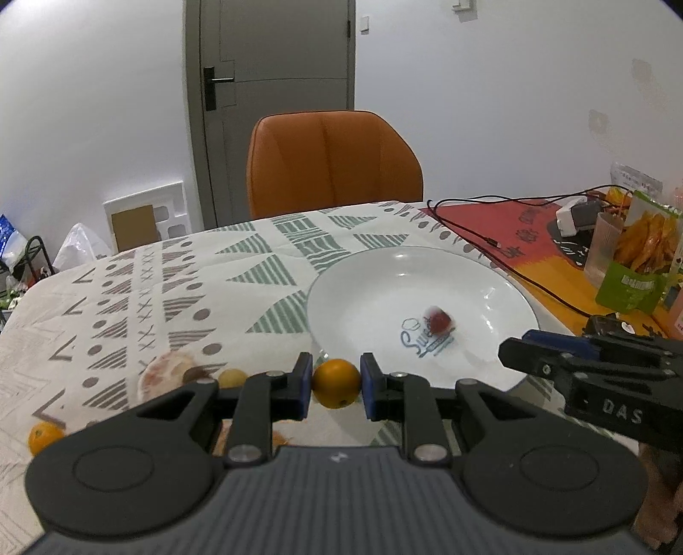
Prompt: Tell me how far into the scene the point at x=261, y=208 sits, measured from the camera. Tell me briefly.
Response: Looks like 25.3 inches.

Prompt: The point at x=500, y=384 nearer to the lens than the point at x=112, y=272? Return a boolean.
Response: True

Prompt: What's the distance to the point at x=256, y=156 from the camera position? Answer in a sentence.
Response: I'd say 25.0 inches.

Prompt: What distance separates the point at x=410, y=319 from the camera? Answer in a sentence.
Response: It's about 11.8 inches away.

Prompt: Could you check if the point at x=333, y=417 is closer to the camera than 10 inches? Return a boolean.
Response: True

